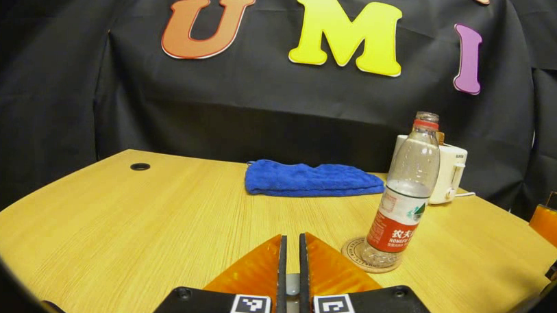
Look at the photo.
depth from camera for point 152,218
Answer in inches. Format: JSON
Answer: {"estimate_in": 11.1}
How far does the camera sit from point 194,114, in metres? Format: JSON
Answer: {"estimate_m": 0.578}
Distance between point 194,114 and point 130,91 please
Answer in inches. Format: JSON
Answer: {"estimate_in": 10.7}
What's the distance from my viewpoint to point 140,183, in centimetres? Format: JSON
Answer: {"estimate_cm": 38.6}
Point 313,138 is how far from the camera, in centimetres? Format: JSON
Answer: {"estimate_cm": 58.8}
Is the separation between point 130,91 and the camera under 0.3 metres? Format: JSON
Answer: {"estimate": false}
